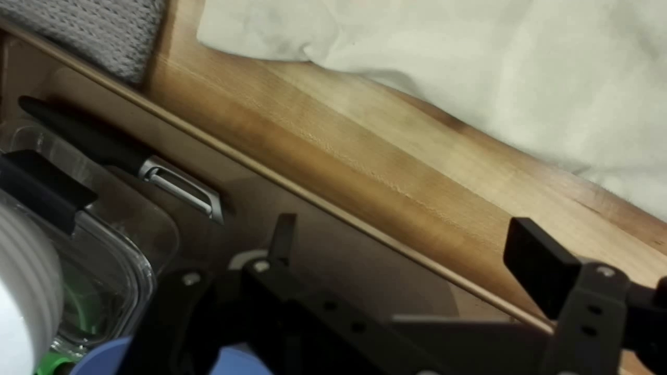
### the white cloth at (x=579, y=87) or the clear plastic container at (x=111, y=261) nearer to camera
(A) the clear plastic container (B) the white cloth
(B) the white cloth

